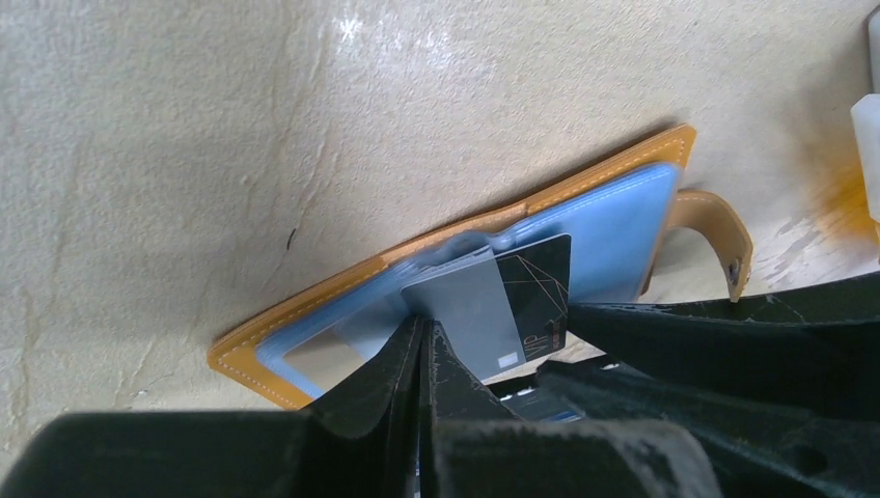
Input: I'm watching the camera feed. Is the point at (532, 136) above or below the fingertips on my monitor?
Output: Above.
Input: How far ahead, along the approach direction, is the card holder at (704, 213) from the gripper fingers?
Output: 4.8 centimeters.
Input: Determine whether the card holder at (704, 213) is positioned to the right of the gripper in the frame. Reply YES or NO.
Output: YES.
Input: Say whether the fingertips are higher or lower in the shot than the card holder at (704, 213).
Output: Lower.
